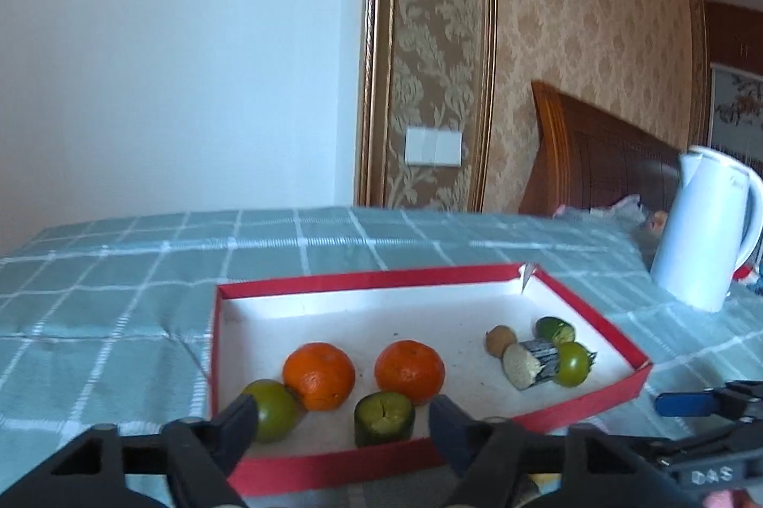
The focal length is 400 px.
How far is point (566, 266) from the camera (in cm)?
49.9
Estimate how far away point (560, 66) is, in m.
1.031
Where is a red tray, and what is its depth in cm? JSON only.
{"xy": [334, 469], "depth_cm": 18.0}
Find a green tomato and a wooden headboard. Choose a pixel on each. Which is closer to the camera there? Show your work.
Green tomato: at (273, 410), depth ≈ 20.3 cm
Wooden headboard: at (602, 154), depth ≈ 116.2 cm
Comparison: 20.3 < 116.2
Closer: green tomato
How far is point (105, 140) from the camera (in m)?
0.663
